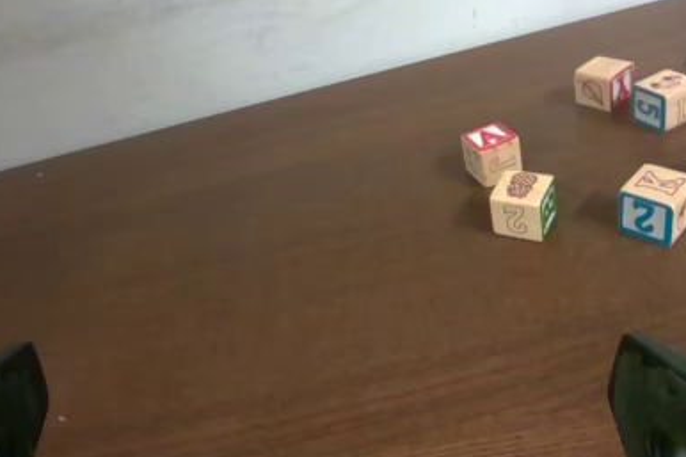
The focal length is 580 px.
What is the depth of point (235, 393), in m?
0.308
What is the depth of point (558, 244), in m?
0.342
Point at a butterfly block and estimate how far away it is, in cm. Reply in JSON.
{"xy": [660, 191], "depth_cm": 31.3}
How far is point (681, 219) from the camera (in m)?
0.314
